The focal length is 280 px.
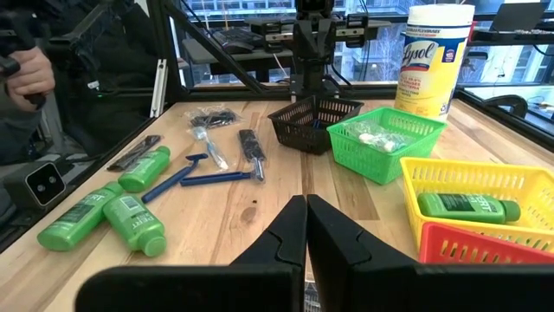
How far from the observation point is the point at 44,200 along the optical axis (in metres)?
0.337

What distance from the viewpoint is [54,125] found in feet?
4.400

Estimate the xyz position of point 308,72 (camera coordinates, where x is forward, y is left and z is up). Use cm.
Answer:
(68.1, -6.3, 20.2)

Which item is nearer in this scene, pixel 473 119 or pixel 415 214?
pixel 415 214

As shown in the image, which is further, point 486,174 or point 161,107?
point 161,107

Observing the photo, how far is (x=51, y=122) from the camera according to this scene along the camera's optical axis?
1333mm

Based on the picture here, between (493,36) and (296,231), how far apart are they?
3.129m

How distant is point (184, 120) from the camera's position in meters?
0.613

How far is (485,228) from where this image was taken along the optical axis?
0.227 m

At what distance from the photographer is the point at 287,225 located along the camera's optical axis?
0.253 ft

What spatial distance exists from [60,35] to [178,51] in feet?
0.940

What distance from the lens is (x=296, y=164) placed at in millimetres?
437

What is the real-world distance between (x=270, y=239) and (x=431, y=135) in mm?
395

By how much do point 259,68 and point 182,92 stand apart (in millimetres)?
407

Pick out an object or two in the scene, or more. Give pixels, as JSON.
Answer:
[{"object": "person", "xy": [25, 70]}]

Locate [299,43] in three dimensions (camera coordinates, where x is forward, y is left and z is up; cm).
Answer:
(47.4, -2.9, 18.9)

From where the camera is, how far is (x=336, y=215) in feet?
0.278
